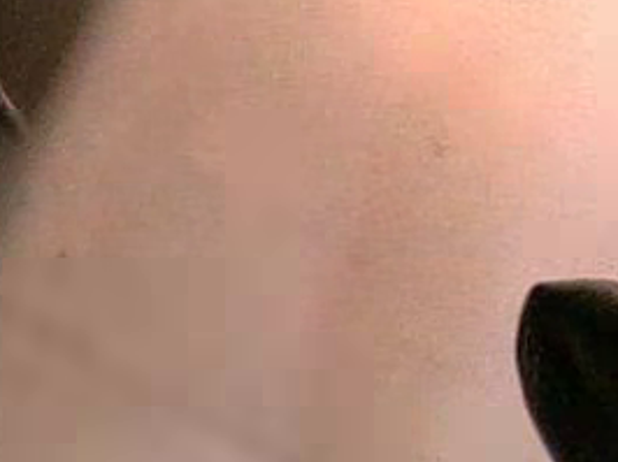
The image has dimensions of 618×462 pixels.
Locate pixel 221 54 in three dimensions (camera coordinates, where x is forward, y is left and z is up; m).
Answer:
(0.722, 0.068, 0.136)

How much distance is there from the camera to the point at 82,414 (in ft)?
2.14

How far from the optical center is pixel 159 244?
0.68 m

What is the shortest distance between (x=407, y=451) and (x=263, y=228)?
0.18m

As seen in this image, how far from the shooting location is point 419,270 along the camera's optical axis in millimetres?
680

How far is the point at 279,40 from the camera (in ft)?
2.38

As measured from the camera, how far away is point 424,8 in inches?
28.53

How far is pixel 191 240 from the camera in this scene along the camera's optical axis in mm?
682

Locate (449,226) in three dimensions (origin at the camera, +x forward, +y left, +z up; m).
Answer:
(0.686, -0.096, 0.004)

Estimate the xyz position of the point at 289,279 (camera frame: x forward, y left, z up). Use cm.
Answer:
(67.7, 1.6, -3.4)

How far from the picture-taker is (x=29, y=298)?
670 mm

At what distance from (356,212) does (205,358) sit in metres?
0.15

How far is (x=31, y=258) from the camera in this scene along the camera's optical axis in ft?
2.22

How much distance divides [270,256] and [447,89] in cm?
17.8

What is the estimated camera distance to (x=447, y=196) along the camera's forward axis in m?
0.69
